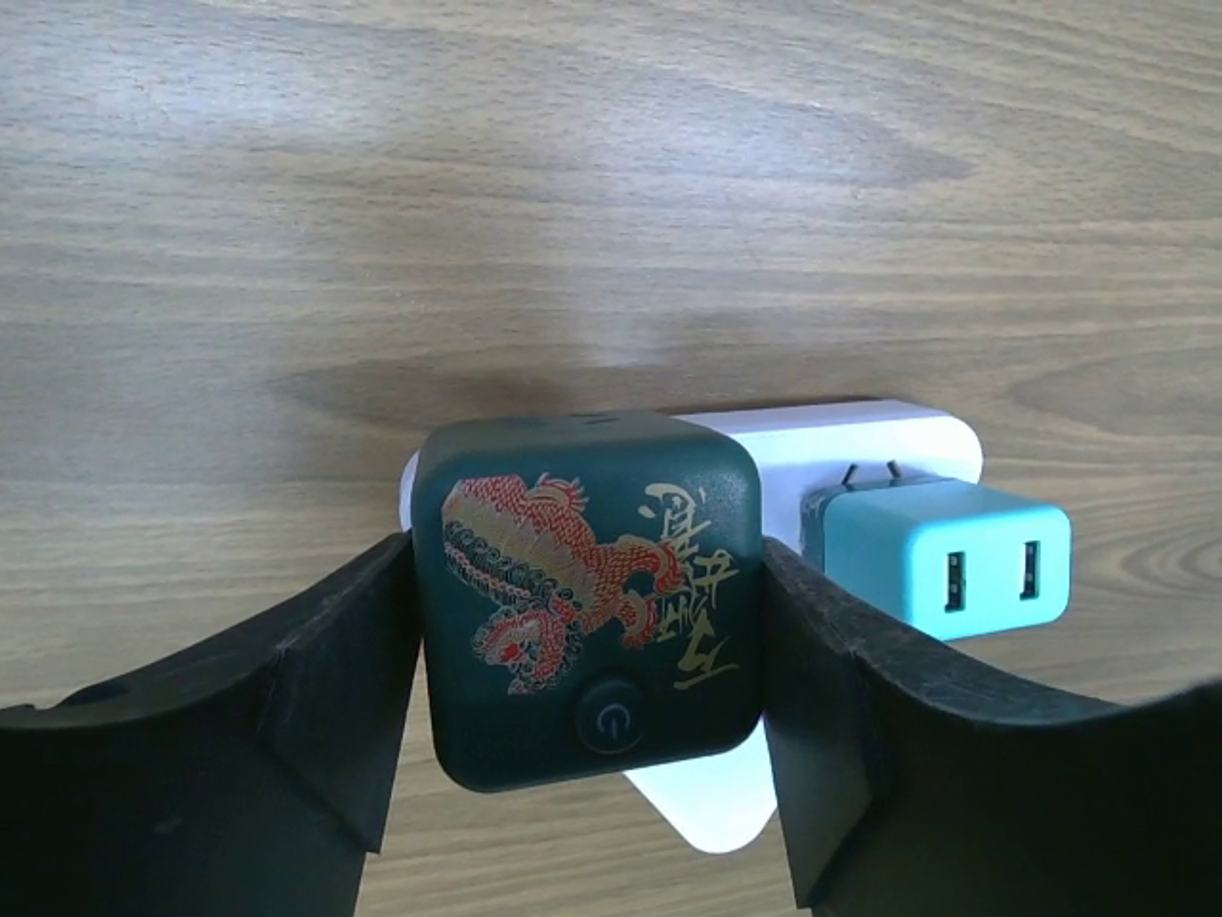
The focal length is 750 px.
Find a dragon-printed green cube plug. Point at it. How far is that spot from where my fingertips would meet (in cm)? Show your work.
Where the fingertips would meet: at (587, 550), depth ~ 14.9 cm
Dragon-printed green cube plug: at (587, 543), depth ~ 11.7 cm
Ahead = object depth - fingertip depth = 11.7 - 14.9 = -3.2 cm
Right of the fingertips ~ 0.1 cm
Down from the fingertips ~ -0.5 cm
Total distance = sqrt(ahead**2 + right**2 + down**2) = sqrt((-3.2)**2 + 0.1**2 + (-0.5)**2) = 3.2 cm
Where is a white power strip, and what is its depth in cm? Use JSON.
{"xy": [804, 447], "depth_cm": 18.2}
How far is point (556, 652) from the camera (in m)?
0.118
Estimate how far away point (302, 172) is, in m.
0.163
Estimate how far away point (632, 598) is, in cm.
12.0
